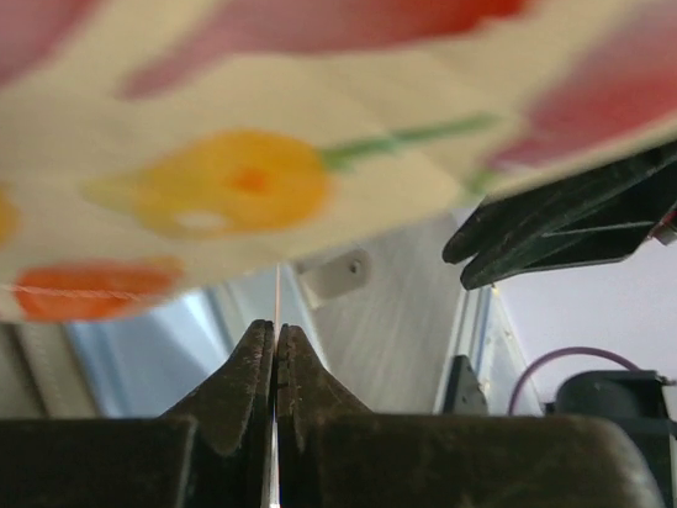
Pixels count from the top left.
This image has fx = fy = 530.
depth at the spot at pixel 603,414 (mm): 366
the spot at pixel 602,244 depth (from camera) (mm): 243
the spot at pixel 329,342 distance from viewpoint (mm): 315
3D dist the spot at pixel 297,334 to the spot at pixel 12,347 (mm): 91
